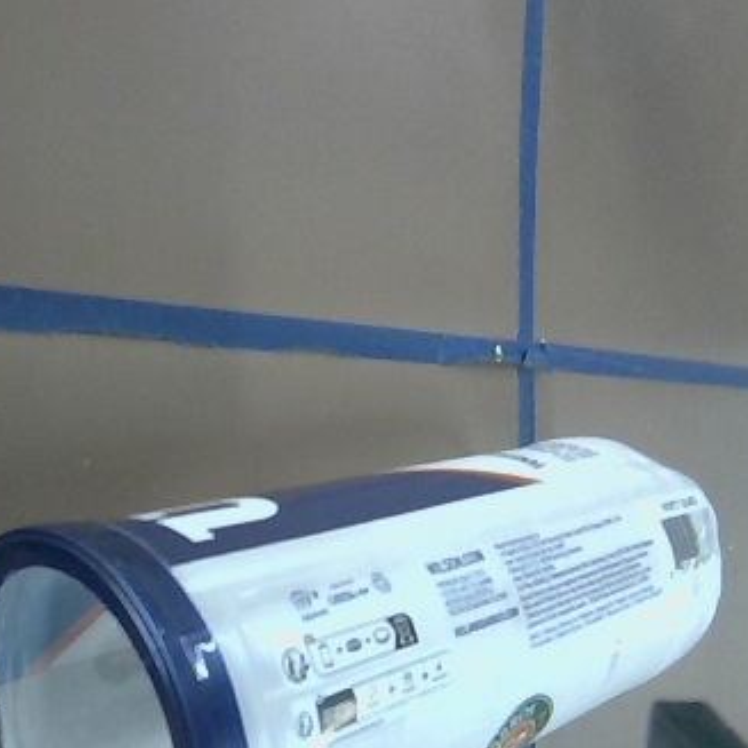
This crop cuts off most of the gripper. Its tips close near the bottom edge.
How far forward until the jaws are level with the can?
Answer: About 0.5 inches.
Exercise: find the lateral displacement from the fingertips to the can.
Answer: 0.5 inches left.
